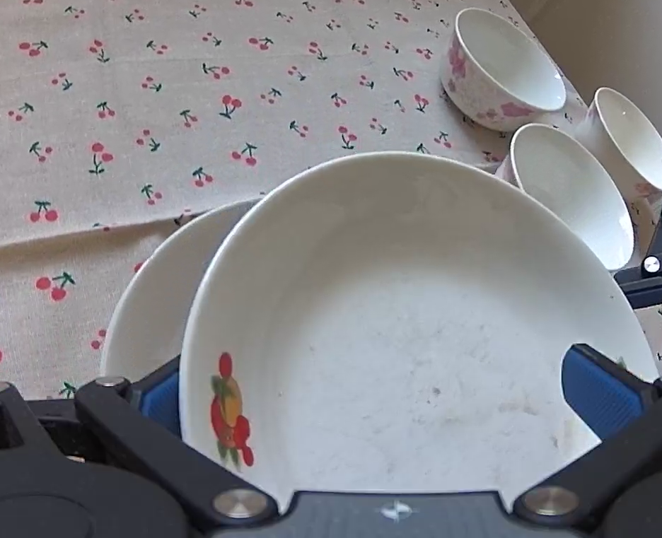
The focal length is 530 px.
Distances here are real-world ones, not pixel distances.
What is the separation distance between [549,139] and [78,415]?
335 millimetres

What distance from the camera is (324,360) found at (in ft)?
0.542

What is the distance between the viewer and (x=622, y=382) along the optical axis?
0.351 ft

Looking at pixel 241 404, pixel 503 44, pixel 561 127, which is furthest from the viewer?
pixel 561 127

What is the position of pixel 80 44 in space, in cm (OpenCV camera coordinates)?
(-15.2, -12.7, 26.7)

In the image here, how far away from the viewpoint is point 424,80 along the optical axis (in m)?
0.391

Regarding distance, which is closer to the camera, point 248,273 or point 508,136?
point 248,273

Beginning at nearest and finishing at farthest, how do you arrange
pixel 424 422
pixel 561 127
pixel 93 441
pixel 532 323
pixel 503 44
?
pixel 93 441 < pixel 424 422 < pixel 532 323 < pixel 503 44 < pixel 561 127

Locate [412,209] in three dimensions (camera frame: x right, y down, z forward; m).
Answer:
(0.029, -0.021, 0.184)

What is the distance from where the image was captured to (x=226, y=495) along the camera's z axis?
2.66 inches

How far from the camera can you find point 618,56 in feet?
2.550

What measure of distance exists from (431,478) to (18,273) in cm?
18.6

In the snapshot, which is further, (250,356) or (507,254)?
(507,254)

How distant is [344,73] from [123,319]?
0.246 metres

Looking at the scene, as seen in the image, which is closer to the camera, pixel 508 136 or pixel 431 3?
pixel 508 136

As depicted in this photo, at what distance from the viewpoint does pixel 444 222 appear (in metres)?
0.190

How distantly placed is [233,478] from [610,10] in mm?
985

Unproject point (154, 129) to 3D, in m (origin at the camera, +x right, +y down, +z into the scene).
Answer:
(-0.097, -0.073, 0.267)

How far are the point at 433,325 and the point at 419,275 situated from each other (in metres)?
0.019

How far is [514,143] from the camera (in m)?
0.306

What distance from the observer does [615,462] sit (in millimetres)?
67

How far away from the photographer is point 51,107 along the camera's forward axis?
9.62 inches

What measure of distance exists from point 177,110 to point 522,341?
21.6cm
